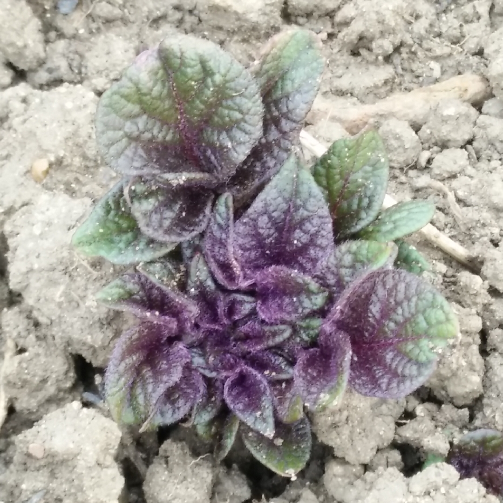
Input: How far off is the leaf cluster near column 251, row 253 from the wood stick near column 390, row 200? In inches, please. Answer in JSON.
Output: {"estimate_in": 1.6}
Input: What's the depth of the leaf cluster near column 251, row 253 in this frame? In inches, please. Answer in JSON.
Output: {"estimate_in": 7.9}
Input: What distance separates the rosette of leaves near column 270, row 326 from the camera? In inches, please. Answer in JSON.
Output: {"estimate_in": 7.9}
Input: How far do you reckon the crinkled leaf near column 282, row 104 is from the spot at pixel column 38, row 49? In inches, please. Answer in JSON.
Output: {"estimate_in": 2.8}
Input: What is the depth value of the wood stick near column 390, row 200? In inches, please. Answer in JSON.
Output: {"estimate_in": 8.7}
